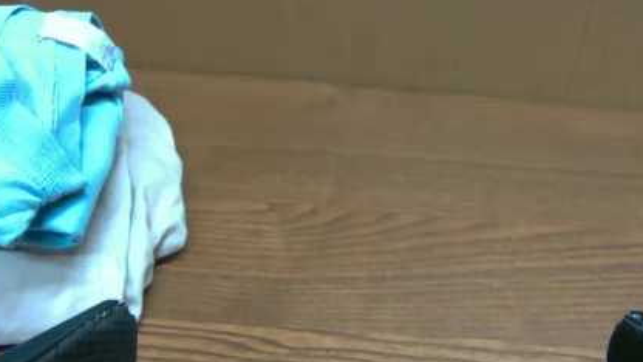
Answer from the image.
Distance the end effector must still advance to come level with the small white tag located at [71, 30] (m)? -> 0.242 m along the approach axis.
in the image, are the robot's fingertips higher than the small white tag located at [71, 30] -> No.
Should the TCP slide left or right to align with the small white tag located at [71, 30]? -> Left, as far as I can tell.
